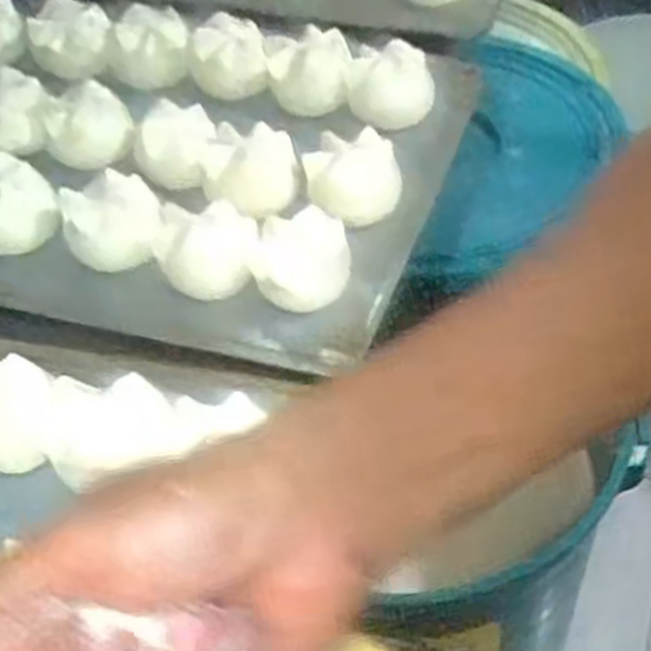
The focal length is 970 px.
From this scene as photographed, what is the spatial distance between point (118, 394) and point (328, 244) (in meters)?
0.158

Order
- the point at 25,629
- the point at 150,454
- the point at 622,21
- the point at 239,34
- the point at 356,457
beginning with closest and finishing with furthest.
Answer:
the point at 25,629 < the point at 356,457 < the point at 150,454 < the point at 239,34 < the point at 622,21

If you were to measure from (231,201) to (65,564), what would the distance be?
424 mm

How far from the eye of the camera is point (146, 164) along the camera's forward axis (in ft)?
2.350

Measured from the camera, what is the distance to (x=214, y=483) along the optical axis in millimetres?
267

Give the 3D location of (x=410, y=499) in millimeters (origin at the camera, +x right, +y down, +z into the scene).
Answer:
(25, 52, 286)

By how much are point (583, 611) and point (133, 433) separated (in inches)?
34.51

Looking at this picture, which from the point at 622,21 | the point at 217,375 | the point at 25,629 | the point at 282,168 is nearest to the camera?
the point at 25,629

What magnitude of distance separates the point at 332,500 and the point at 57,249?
1.474 feet

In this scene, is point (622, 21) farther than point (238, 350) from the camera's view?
Yes

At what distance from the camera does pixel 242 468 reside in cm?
27.3

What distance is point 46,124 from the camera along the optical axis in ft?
2.389

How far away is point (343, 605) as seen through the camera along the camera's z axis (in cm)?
27.8

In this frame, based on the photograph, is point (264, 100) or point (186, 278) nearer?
point (186, 278)

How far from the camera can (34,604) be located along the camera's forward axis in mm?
259

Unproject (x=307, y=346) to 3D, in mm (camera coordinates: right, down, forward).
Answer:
(-10, 14, 601)

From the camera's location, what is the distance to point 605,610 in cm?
122.6

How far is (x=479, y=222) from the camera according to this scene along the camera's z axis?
41.48 inches

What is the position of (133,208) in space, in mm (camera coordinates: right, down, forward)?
(-118, -69, 648)

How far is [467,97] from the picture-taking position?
74.2 cm

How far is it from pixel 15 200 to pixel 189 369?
0.172 m

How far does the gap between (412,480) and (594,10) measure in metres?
1.911

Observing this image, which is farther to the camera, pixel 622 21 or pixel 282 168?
pixel 622 21
